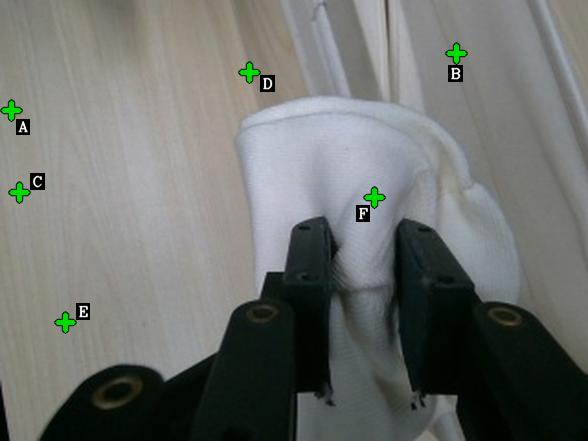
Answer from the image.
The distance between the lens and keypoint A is 12 inches.
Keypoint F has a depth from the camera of 4 inches.
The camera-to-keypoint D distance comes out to 11 inches.
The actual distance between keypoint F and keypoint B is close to 9 inches.
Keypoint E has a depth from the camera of 10 inches.
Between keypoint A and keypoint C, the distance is 2 inches.
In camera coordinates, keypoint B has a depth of 10 inches.
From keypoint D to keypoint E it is 8 inches.
